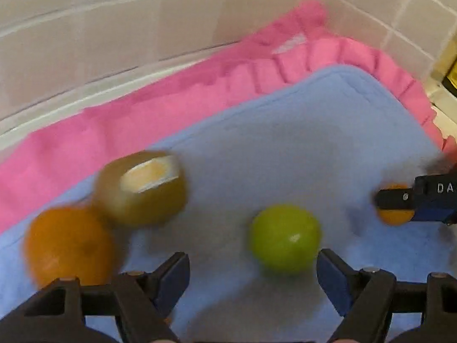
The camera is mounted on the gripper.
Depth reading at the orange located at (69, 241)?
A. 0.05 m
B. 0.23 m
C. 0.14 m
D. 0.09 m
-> C.
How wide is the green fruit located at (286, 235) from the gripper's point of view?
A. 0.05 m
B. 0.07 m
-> A.
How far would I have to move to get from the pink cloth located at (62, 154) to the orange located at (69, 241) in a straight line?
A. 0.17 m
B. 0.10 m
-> B.
